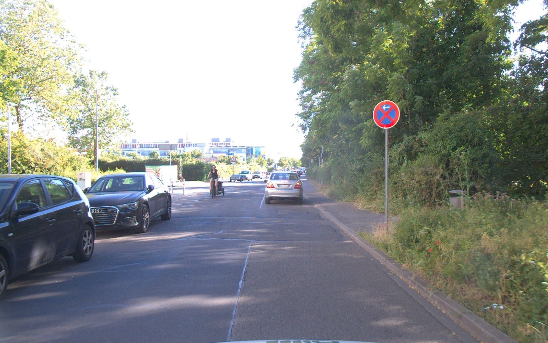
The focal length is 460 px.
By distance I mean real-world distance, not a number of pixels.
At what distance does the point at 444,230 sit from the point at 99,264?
17.7ft

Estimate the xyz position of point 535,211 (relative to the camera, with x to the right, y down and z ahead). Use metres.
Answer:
(4.56, 0.72, 8.18)

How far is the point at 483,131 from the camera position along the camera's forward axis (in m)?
14.5

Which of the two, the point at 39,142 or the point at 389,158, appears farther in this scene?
the point at 39,142

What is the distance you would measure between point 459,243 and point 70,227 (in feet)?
18.9

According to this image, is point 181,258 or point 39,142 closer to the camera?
point 181,258

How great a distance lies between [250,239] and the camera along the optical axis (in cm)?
1038

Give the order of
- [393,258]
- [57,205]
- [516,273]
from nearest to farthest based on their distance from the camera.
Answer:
[516,273], [57,205], [393,258]

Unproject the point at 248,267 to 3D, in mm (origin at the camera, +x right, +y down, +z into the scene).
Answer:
(-474, 1476, 7248)

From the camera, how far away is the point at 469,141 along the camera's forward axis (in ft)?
47.8

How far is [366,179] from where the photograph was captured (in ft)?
59.6

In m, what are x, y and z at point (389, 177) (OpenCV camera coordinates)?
(3.88, 0.30, 16.09)

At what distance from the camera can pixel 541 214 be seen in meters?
8.01

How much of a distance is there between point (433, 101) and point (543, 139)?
15.4 feet

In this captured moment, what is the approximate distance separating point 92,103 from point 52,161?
15979mm

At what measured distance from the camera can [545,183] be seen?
16.1m

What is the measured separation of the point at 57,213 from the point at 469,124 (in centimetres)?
1223

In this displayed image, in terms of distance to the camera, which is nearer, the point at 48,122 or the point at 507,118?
the point at 507,118

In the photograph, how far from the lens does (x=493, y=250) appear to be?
18.2 ft

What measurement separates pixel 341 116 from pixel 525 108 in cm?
652

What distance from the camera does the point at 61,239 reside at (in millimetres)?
6997

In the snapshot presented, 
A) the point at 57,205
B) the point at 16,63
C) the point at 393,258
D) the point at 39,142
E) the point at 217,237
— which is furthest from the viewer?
the point at 39,142

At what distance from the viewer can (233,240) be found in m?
10.0
